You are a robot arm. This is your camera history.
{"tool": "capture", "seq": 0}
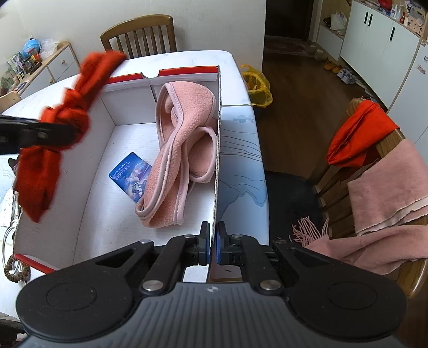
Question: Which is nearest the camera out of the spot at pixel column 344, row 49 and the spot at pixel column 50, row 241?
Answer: The spot at pixel column 50, row 241.

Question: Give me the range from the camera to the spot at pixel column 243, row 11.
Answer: 84.2 centimetres.

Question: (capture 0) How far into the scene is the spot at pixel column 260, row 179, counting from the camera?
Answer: 29.0 centimetres.

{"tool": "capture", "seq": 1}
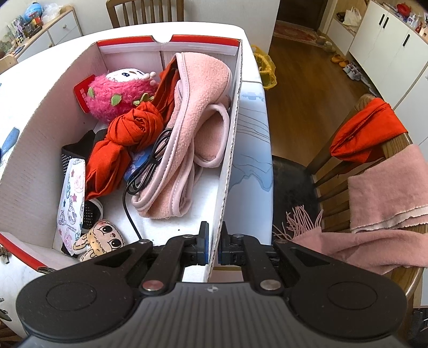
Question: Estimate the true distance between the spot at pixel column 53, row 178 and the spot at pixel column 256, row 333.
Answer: 24.7 centimetres.

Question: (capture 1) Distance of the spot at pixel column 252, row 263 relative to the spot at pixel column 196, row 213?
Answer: 14.5 centimetres.

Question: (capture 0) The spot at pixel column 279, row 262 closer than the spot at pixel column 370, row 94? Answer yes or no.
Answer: Yes.

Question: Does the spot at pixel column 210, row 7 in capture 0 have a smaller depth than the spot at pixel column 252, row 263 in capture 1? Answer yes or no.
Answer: No.

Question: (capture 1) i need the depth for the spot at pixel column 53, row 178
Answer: 17.5 centimetres.

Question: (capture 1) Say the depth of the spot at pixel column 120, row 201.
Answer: 21.4 centimetres.

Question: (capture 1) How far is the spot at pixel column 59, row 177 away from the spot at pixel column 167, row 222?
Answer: 14.8 centimetres.

